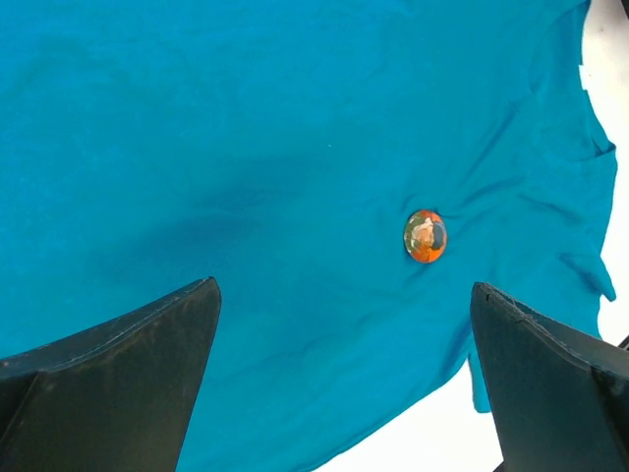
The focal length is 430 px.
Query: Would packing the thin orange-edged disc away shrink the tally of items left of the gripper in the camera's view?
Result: no
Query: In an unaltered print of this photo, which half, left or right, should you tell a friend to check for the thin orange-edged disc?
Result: right
